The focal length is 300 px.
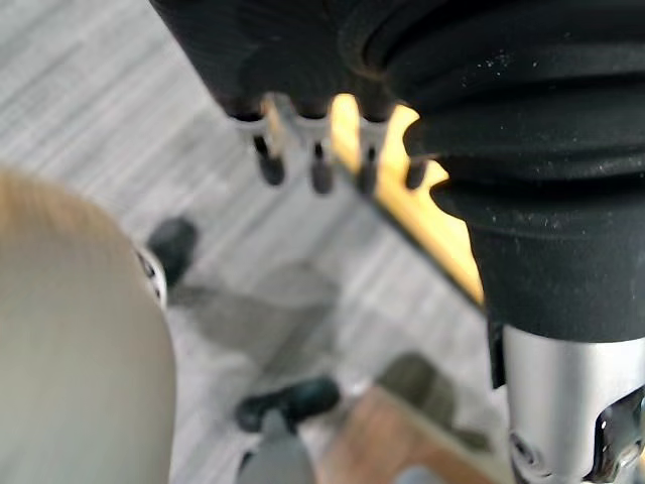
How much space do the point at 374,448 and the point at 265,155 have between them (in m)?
0.483

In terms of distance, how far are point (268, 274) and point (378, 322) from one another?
0.243 meters

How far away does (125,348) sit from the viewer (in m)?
0.125

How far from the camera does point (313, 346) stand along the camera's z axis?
586 millimetres

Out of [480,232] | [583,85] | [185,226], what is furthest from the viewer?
[185,226]

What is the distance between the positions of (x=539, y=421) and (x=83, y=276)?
16.4 cm

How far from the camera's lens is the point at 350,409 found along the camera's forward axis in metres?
0.561

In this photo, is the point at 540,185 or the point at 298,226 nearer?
the point at 540,185

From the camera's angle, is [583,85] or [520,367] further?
[520,367]

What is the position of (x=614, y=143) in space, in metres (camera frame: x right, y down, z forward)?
(0.043, -0.017, 0.047)

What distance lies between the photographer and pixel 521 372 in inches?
2.90

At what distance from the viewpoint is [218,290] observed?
536 mm

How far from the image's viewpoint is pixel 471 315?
2.300 ft

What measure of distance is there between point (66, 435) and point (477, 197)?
14.5 cm

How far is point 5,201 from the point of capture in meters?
0.119

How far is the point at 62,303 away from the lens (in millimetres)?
115

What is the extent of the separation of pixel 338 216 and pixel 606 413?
545 millimetres

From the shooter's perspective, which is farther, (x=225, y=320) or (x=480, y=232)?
(x=225, y=320)

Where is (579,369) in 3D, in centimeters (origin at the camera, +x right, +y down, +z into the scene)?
(5.0, 2.4, 6.3)

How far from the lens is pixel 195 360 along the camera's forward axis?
523 millimetres

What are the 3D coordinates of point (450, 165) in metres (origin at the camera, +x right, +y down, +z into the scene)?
(0.026, -0.019, 0.068)

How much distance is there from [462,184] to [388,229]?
0.570 m

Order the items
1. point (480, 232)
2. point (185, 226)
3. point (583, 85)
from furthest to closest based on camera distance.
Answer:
point (185, 226)
point (480, 232)
point (583, 85)
